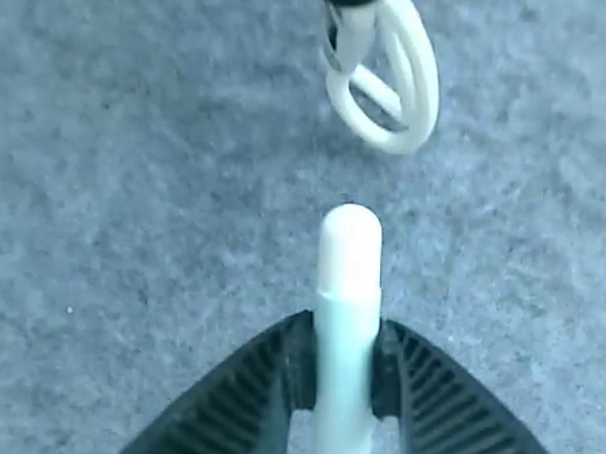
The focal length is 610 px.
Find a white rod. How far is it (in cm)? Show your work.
Location: (352, 237)
Endpoints: (318, 371), (369, 373)
Span in the image = sqrt((369 - 318)^2 + (373 - 371)^2) = 51 px
Physical span: about 1.0 cm
Depth = focal length * physical span / span in the image = 610 * 1.0 / 51 = 12.0 cm
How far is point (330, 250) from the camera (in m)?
0.12
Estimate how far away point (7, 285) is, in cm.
18.8
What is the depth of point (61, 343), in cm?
18.6
